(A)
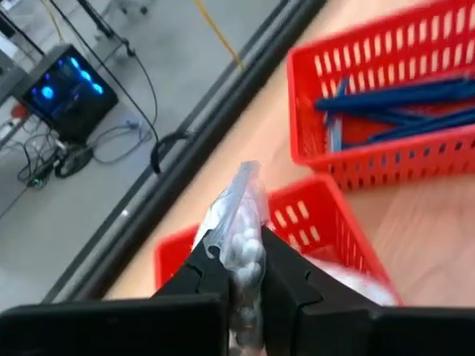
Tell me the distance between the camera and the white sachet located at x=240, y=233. 9.6 centimetres
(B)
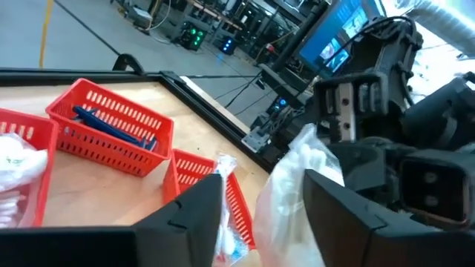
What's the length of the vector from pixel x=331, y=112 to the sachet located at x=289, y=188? 12.5 centimetres
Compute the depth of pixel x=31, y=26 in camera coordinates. 222.5 centimetres
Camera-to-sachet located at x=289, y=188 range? 11.3 centimetres
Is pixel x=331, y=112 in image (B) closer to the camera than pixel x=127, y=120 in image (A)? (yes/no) Yes
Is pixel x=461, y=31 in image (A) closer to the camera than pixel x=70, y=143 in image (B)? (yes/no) Yes
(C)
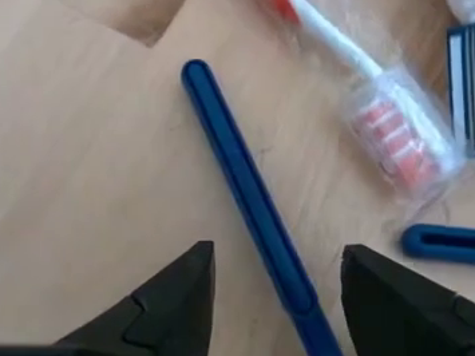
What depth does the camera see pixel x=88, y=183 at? 14.4 centimetres
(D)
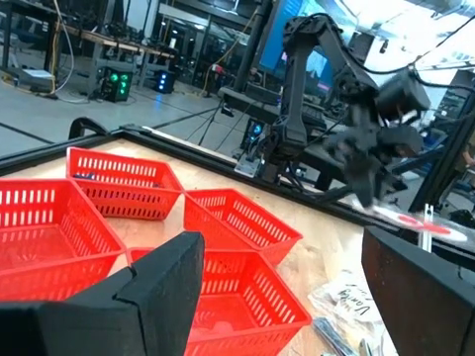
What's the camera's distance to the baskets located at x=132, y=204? 45.0 centimetres
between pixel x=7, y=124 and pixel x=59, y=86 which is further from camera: Pixel x=59, y=86
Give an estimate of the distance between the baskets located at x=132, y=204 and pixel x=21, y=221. 12.9 centimetres
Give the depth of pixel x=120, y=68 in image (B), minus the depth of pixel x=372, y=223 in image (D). -18.3 centimetres
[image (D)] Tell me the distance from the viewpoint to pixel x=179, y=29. 450.0 centimetres
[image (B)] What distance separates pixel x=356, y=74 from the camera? 19.4 centimetres
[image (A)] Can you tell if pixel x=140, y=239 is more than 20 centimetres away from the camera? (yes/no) Yes
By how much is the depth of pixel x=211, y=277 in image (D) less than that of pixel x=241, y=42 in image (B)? 444.8 centimetres
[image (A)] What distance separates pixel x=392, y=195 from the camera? 22.0 centimetres
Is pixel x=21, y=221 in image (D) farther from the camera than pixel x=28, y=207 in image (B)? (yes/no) Yes
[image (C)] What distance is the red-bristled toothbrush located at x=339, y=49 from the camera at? 15.1 centimetres
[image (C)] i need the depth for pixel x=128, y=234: 14.1 centimetres
